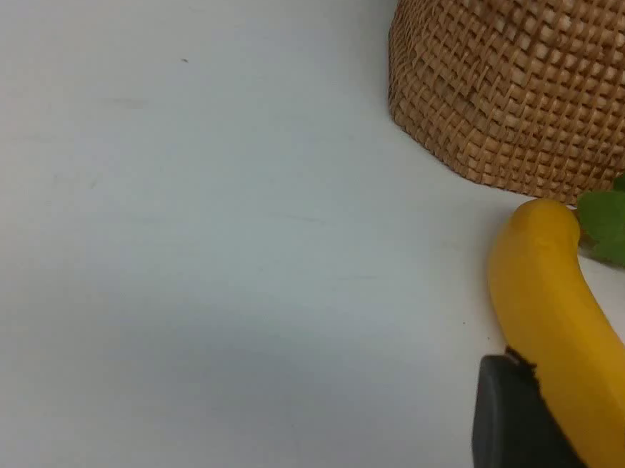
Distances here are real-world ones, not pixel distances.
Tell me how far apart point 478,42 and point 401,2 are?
0.357 feet

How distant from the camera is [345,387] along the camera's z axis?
23.1 cm

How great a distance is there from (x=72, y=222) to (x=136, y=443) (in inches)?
3.66

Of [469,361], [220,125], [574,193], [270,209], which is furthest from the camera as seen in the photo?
[574,193]

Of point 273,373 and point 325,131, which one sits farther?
point 325,131

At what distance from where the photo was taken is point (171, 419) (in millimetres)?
206

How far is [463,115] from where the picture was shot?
0.316 meters

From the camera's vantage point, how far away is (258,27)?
0.383m

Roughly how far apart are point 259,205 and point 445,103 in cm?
11.2

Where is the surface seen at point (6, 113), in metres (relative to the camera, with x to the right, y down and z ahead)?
(-0.130, -0.051, 0.279)

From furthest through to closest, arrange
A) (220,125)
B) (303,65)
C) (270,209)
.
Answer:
1. (303,65)
2. (220,125)
3. (270,209)

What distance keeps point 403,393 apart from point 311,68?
20.6 centimetres

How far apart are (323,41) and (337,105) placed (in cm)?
6.3

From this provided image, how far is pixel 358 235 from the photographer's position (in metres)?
0.285

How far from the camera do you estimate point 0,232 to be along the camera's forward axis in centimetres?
23.8

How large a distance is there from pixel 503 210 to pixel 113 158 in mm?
189

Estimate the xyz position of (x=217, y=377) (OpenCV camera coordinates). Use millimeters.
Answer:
(-32, 49, 220)

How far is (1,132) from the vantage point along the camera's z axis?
0.889 feet

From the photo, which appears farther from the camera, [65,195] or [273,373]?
[65,195]

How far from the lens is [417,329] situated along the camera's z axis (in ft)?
0.847

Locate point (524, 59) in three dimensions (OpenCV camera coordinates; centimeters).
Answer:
(9.4, -7.8, 28.6)

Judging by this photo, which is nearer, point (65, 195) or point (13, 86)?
point (65, 195)

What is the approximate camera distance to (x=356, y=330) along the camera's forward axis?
0.249 meters
